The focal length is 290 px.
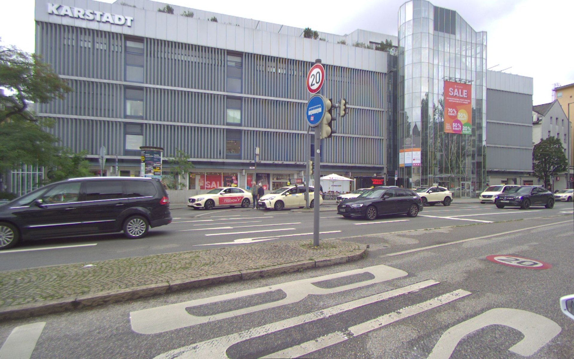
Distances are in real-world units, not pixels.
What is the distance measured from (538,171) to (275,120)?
59.5m

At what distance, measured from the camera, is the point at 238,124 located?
122 ft

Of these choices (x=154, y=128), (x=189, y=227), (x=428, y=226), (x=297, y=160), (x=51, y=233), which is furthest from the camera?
(x=297, y=160)

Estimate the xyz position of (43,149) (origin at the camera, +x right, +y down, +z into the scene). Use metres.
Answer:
(-14.92, -1.87, 17.88)

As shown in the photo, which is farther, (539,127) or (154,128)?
(539,127)

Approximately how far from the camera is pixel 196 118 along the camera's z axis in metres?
35.7

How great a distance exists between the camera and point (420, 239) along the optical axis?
737 centimetres

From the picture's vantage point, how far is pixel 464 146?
135 ft

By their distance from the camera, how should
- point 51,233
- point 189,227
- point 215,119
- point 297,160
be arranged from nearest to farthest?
point 51,233 → point 189,227 → point 215,119 → point 297,160

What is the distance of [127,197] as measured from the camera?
8245 mm

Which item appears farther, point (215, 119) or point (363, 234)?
point (215, 119)

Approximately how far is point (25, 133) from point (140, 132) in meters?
19.1

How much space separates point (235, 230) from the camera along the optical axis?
9.48 meters

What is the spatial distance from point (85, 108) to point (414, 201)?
3418 centimetres

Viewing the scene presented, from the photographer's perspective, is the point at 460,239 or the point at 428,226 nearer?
the point at 460,239

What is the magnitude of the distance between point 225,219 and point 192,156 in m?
23.9

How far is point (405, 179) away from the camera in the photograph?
40.4m

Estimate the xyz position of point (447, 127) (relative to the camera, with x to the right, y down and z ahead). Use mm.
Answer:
(21716, -7081, 40237)

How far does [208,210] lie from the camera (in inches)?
666

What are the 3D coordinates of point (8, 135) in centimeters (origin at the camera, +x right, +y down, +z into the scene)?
(-1411, -221, 1478)

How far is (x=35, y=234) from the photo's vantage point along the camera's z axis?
287 inches

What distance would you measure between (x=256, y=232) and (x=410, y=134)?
116 feet

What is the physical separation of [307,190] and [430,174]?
2609cm
